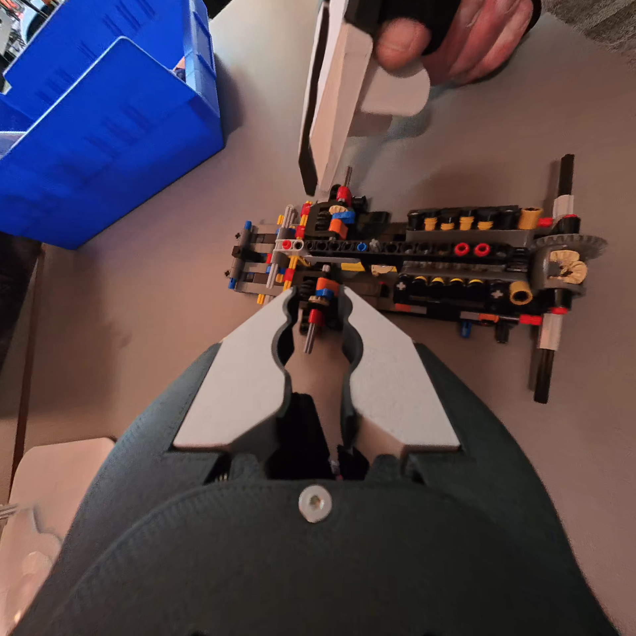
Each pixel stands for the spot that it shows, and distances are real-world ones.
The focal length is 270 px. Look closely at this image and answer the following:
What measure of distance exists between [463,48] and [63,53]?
0.455 meters

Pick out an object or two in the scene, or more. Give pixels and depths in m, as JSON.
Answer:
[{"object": "bin", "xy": [103, 137], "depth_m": 0.237}, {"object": "bench", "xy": [516, 131], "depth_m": 0.160}, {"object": "lego chassis", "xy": [409, 261], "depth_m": 0.135}]

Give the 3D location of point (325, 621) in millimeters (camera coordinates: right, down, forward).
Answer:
(1, 42, 37)

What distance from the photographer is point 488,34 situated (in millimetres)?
143

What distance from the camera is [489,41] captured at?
0.146 meters

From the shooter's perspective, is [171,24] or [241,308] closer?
[241,308]

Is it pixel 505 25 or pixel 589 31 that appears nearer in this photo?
pixel 505 25

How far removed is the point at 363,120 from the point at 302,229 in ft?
0.274

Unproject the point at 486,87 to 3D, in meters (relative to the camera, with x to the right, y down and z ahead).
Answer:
(0.110, -0.151, 0.175)

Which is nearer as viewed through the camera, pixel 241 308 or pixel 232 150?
pixel 241 308

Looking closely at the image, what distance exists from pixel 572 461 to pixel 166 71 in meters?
0.348

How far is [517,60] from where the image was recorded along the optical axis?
6.72 inches

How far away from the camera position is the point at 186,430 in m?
0.066

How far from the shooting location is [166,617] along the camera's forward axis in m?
0.037

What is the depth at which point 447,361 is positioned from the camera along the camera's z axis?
14.4cm

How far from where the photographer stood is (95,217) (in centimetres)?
31.7

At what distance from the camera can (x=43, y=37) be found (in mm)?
306

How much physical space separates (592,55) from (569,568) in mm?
249
